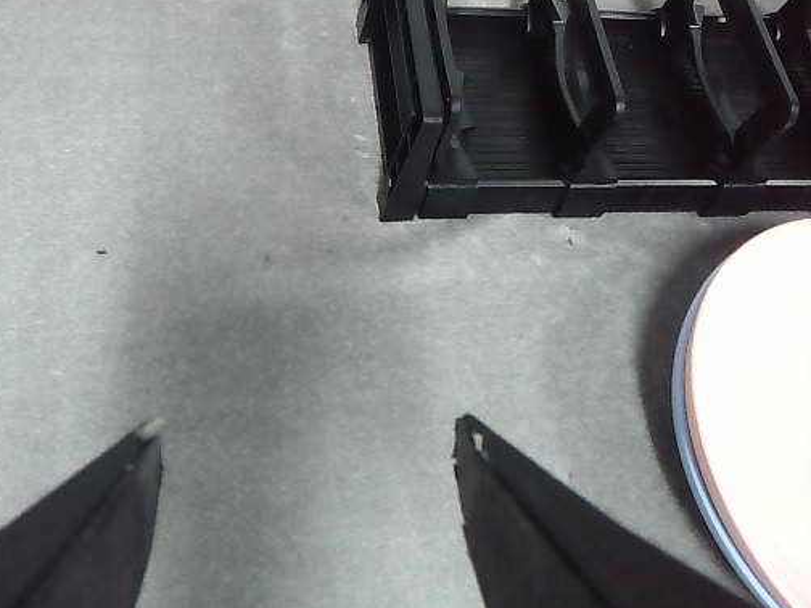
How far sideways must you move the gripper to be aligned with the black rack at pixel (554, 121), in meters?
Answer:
right 0.122
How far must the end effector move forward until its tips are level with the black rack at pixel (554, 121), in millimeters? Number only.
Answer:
266
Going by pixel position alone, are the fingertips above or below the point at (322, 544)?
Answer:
above
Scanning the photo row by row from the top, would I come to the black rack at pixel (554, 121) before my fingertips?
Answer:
yes
